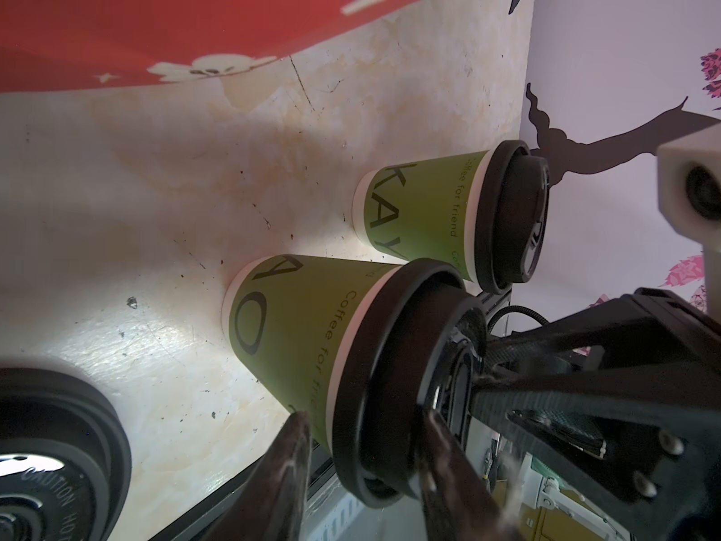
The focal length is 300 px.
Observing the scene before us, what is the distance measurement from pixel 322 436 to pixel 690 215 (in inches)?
6.12

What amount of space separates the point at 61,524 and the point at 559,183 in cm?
73.8

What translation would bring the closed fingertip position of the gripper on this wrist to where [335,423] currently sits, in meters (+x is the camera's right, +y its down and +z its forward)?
(-0.007, -0.003, 0.000)

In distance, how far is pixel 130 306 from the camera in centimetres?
13.4

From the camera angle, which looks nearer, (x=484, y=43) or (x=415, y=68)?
(x=415, y=68)

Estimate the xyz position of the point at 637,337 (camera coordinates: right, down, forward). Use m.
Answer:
(0.122, 0.028, 0.134)

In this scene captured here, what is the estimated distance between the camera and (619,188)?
53.8cm

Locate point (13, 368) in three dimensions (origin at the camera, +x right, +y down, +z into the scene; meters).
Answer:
(-0.125, 0.033, 0.110)

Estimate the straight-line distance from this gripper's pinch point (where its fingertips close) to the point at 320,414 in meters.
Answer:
0.014

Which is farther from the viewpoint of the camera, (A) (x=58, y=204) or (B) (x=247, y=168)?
(B) (x=247, y=168)

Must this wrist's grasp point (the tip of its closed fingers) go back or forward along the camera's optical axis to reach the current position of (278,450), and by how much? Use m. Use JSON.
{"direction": "back", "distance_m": 0.019}

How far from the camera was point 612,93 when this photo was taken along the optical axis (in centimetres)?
51.8

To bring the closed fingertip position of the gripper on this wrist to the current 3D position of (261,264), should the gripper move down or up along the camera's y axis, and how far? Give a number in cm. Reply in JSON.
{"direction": "up", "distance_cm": 5.1}

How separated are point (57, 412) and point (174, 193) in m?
0.089

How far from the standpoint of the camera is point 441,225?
180 millimetres

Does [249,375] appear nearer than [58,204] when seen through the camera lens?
No

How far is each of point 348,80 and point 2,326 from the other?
212 mm

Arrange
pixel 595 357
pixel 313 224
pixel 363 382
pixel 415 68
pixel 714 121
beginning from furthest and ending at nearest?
pixel 714 121 → pixel 415 68 → pixel 313 224 → pixel 595 357 → pixel 363 382

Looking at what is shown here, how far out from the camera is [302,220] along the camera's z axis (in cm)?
19.9

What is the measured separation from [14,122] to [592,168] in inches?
28.65

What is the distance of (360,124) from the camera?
22.5cm

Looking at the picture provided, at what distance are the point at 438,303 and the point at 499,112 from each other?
1.504 feet

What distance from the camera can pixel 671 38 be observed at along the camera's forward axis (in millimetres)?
462

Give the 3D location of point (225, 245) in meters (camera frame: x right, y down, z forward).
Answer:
(-0.073, -0.013, 0.162)

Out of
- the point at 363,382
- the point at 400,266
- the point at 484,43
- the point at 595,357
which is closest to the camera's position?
the point at 363,382

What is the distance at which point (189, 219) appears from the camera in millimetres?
146

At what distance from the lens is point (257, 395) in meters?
0.196
